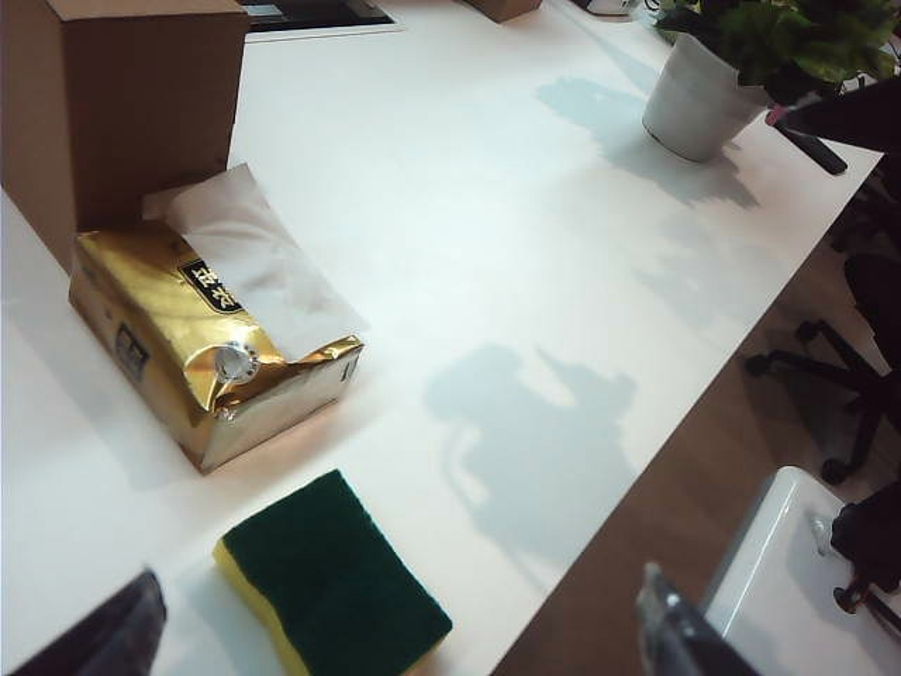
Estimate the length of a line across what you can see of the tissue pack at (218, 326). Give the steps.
Actual span ≈ 13.9 cm
Opposite edges: (142, 225), (292, 424)
Apparent span = sqrt((292 - 142)^2 + (424 - 225)^2) = 249 px
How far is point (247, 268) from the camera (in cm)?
36.5
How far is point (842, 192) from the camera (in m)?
1.085
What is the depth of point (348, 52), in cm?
70.4
